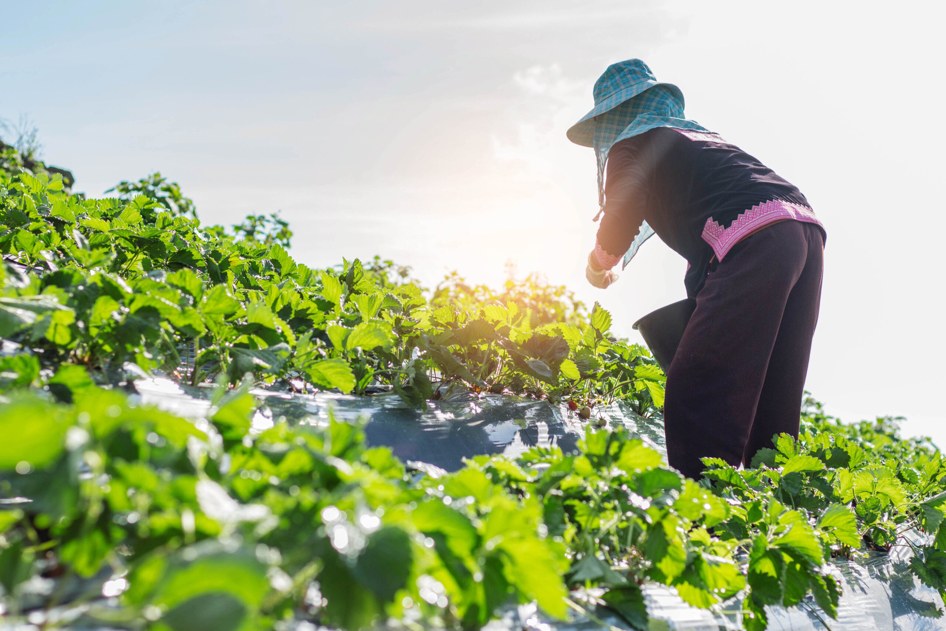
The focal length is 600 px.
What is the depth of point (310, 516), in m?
0.61
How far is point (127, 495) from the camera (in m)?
0.59
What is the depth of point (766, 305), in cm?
143.7
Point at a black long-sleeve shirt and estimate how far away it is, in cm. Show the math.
Pixel: (690, 197)
Opposite edges: (605, 195), (807, 200)
Size in pixels = sqrt((807 - 605)^2 + (200 - 195)^2) = 202 px
Actual size: about 56.9 cm
Distance from the camera = focal length * actual size / size in pixels = 600 * 56.9 / 202 = 169.0 cm
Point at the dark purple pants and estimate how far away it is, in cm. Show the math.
Pixel: (745, 349)
Opposite edges: (694, 476), (796, 222)
Size in pixels = sqrt((796 - 694)^2 + (476 - 222)^2) = 274 px
Actual size: about 66.6 cm
Distance from the camera = focal length * actual size / size in pixels = 600 * 66.6 / 274 = 145.8 cm
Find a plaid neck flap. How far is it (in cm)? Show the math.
Pixel: (637, 125)
Opposite edges: (622, 267), (656, 85)
Size in pixels = sqrt((656 - 622)^2 + (267 - 85)^2) = 185 px
Actual size: about 59.9 cm
Distance from the camera = focal length * actual size / size in pixels = 600 * 59.9 / 185 = 194.3 cm
